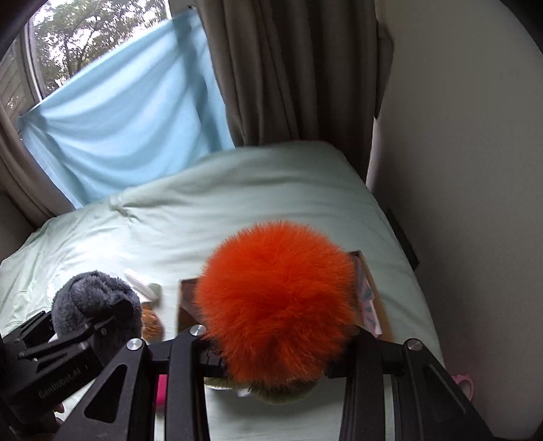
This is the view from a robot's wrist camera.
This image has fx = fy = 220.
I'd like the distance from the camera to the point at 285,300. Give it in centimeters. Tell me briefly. Roughly 6.9 cm.
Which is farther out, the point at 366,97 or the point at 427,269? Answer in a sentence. The point at 366,97 is further.
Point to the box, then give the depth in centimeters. 371,297, 26.9 cm
